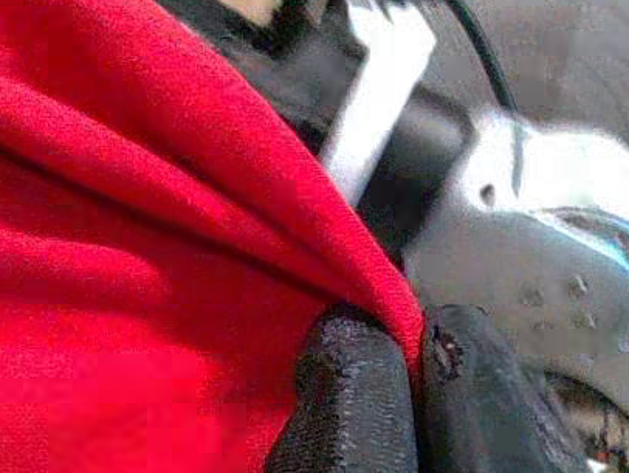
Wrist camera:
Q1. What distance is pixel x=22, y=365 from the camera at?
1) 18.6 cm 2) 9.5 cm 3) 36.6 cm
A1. 2) 9.5 cm

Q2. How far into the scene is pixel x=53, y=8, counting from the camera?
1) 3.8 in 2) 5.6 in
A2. 1) 3.8 in

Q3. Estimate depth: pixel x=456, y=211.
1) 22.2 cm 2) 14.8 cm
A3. 2) 14.8 cm

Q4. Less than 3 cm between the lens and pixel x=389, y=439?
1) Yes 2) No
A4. 2) No

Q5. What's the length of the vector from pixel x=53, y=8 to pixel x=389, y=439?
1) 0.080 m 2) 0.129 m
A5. 1) 0.080 m

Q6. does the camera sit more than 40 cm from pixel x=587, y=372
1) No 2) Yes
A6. 1) No

